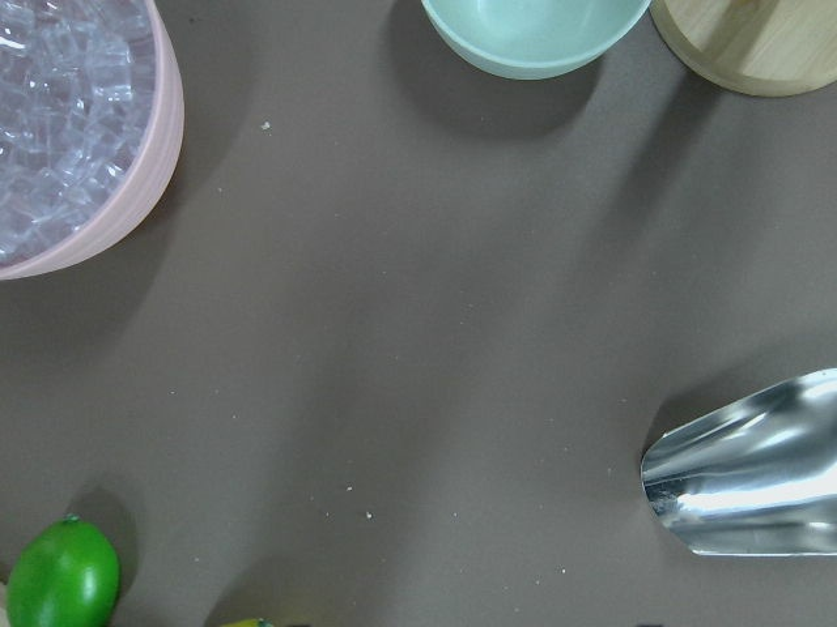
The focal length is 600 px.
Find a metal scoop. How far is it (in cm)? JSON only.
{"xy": [739, 482], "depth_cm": 33.5}
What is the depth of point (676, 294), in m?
0.358
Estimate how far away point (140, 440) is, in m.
0.369
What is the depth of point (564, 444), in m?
0.356
